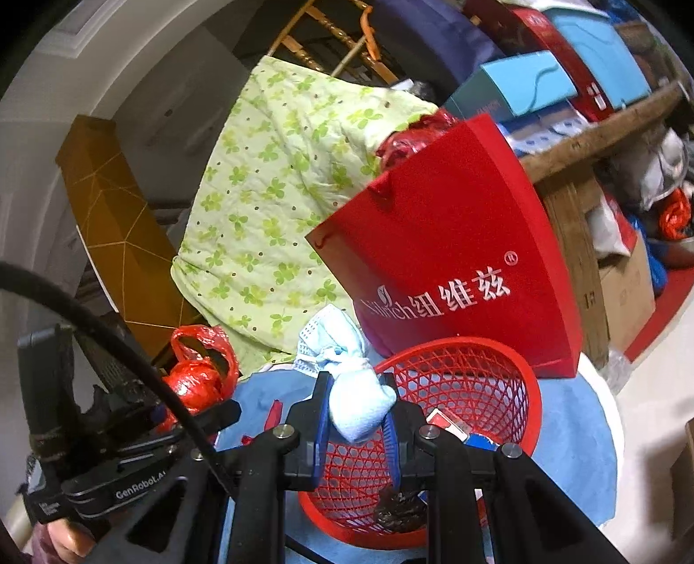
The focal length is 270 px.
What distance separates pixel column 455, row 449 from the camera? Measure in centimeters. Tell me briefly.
The depth is 6.3 centimetres.
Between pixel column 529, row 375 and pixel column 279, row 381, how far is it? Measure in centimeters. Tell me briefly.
Looks like 87.5 centimetres.
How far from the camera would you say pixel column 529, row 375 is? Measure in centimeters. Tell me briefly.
About 18.1 centimetres from the camera.
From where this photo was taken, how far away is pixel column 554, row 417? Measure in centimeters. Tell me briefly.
Looks like 22.5 centimetres.
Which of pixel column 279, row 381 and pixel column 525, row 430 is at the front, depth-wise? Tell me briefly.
Pixel column 525, row 430 is closer.
